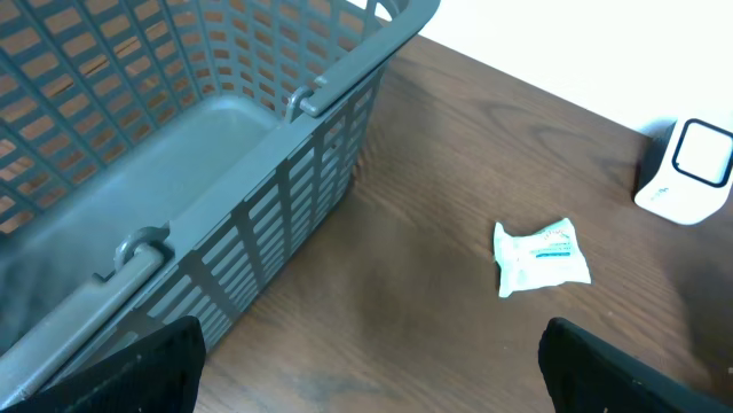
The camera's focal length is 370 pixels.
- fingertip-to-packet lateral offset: 20.1 cm right
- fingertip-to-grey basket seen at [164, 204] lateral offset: 23.6 cm left
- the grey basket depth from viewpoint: 42.5 cm
